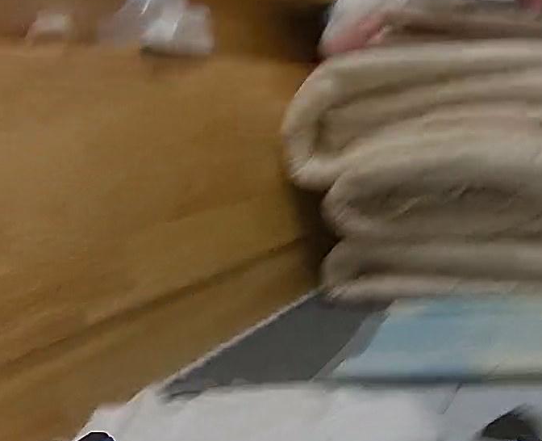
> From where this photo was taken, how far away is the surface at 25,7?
64.2 centimetres
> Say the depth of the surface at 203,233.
79.9 centimetres
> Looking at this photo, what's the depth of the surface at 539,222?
76.0 centimetres
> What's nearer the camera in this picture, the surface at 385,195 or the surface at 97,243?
the surface at 97,243
